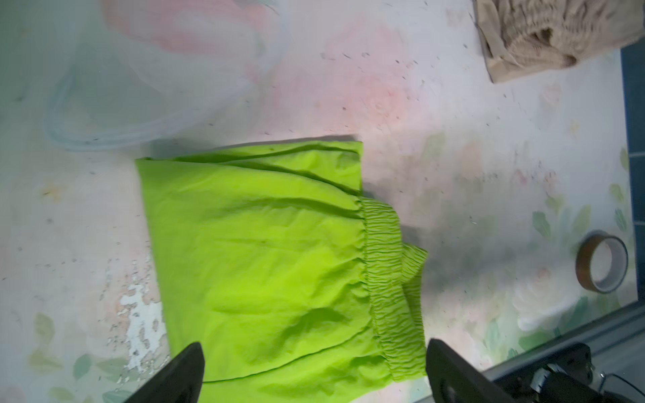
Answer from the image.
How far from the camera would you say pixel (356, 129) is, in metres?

0.289 m

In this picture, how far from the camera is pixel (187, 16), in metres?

0.243 m

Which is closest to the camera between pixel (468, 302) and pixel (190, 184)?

pixel (190, 184)

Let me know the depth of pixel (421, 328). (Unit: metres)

0.270 m

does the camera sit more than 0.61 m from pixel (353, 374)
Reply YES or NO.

NO

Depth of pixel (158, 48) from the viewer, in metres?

0.239 m

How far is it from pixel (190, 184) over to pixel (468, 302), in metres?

0.408 m

